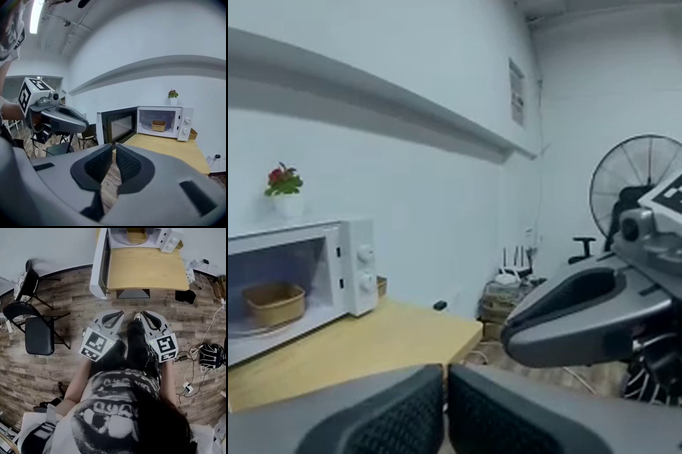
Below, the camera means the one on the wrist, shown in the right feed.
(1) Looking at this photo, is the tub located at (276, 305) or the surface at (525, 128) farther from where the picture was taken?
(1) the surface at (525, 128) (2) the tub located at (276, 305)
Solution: 1
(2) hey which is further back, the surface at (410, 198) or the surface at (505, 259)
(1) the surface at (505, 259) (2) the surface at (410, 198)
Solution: 1
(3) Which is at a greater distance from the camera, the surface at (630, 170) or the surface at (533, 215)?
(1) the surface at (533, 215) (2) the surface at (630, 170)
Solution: 1
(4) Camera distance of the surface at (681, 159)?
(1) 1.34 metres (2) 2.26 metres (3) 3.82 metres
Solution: 1
